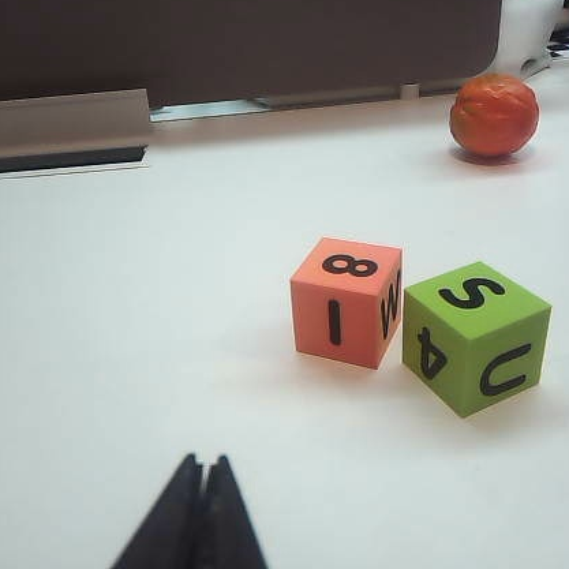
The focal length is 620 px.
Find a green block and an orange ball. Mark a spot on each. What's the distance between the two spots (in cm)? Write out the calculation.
Green block: at (474, 326), depth ≈ 29.2 cm
Orange ball: at (495, 112), depth ≈ 54.6 cm
Difference in the image plane ≈ 18.4 cm
Depth difference = 54.6 − 29.2 = 25.4 cm
Straight-line distance = √(difference in the image plane² + depth difference²) = √(18.4² + 25.4²) = 31.4 cm
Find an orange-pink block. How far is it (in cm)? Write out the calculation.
Position in the image: (347, 281)
Opposite edges: (337, 358), (354, 242)
Size in pixels = √((354 − 337)² + (358 − 242)²) = 117 px
Real size ≈ 6.8 cm
Distance = focal length × real size ÷ size in pixels = 620 × 6.8 ÷ 117 = 36.0 cm
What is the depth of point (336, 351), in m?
0.35
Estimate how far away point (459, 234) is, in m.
0.47
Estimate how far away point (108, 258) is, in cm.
48.4
